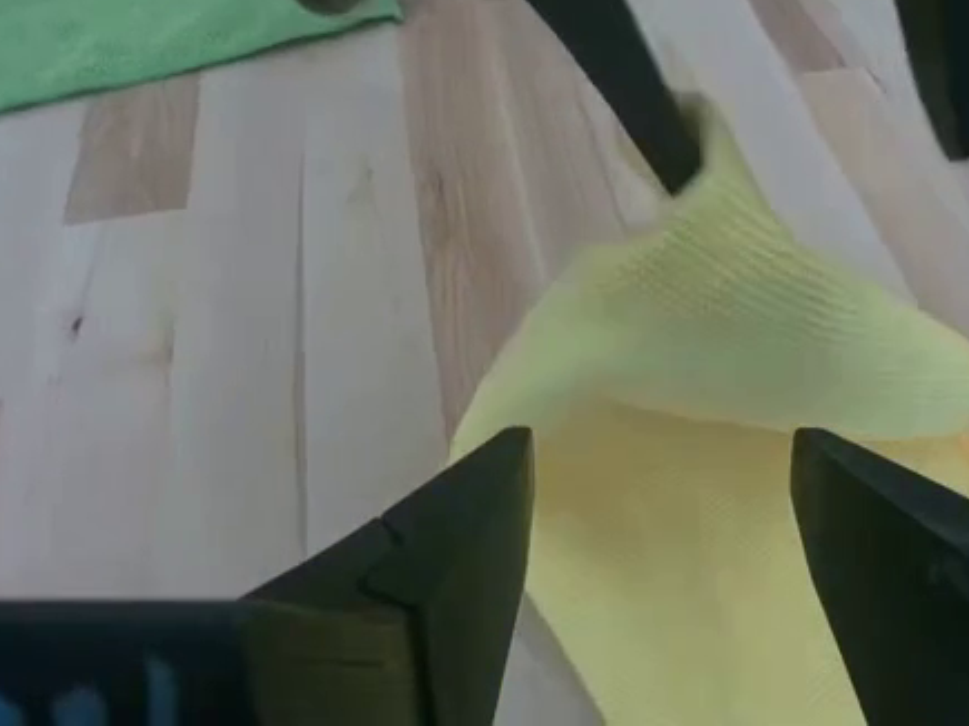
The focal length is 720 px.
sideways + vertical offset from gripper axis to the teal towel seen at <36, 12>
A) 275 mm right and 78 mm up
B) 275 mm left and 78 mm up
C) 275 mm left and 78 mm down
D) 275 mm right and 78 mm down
B)
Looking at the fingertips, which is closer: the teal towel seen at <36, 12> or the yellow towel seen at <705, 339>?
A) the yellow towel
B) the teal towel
A)
